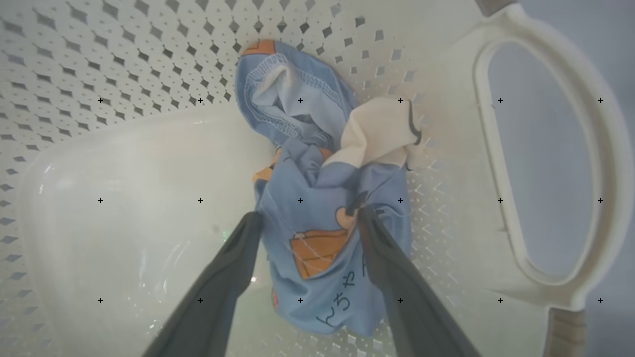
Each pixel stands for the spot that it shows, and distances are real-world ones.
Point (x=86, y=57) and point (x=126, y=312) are 0.177 m apart.
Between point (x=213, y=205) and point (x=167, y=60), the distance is 0.109 m.
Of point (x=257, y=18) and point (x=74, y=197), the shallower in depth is point (x=257, y=18).
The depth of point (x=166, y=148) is 0.186 m.
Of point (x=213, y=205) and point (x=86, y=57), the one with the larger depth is point (x=213, y=205).
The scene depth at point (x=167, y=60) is 0.126 m.
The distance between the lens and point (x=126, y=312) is 0.174 m.
